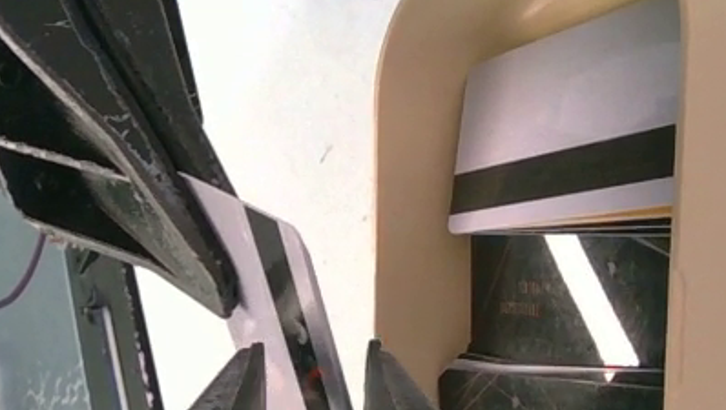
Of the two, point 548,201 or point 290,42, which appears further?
point 290,42

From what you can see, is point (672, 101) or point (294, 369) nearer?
point (294, 369)

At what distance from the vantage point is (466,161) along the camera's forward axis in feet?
0.780

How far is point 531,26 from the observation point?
23.3cm

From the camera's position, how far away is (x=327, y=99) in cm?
33.8

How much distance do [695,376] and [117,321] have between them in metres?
0.468

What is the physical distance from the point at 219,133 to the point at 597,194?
0.874 feet

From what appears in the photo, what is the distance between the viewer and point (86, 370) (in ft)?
1.988

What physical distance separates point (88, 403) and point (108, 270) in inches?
4.59

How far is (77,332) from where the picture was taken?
632mm

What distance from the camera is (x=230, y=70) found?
1.358 ft

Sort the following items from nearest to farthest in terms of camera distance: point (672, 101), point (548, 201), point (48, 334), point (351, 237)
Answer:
point (672, 101) → point (548, 201) → point (351, 237) → point (48, 334)

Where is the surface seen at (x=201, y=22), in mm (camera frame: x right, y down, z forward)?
(-91, -101, 447)

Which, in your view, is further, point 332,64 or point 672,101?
point 332,64

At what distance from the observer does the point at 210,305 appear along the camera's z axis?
0.163 m

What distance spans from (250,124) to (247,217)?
0.832 feet

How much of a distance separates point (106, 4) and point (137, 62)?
14 millimetres

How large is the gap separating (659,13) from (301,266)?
0.367 feet

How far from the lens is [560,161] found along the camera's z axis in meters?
0.209

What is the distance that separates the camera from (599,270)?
0.202 metres

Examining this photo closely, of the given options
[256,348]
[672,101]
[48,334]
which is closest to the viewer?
[256,348]

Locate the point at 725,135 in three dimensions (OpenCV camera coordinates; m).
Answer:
(0.071, -0.013, 0.161)

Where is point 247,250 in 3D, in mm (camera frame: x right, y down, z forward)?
(-23, 9, 152)
